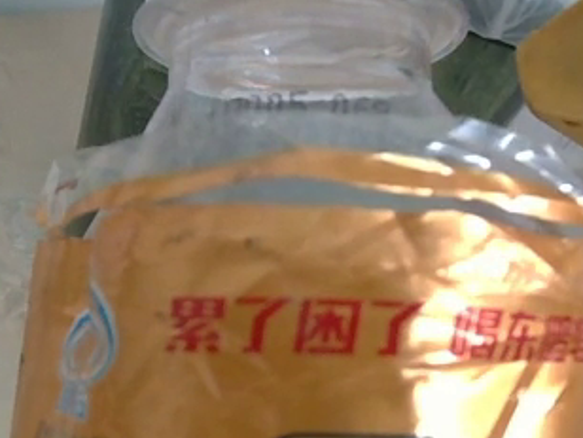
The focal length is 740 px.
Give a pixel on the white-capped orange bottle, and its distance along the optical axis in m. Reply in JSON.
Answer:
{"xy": [315, 419], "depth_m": 0.045}

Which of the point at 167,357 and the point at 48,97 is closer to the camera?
the point at 167,357

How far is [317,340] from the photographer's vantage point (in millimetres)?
47

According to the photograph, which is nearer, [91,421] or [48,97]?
[91,421]

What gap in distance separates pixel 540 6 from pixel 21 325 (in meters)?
0.29

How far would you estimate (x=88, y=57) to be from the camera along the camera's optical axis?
0.64 meters

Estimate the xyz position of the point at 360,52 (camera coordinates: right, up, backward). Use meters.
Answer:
(0.006, 0.014, -0.064)

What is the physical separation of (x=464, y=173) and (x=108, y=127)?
0.32 metres

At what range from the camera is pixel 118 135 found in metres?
0.35

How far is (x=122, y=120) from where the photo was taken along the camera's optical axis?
0.35 metres

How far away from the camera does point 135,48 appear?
32.7 centimetres

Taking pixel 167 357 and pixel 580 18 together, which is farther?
pixel 580 18

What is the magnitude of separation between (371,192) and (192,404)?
0.02 meters

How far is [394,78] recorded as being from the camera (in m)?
0.06

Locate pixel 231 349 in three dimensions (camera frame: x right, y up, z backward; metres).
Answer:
(-0.004, -0.009, -0.048)

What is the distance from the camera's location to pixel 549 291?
0.05 metres

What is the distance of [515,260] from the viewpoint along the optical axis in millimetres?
52
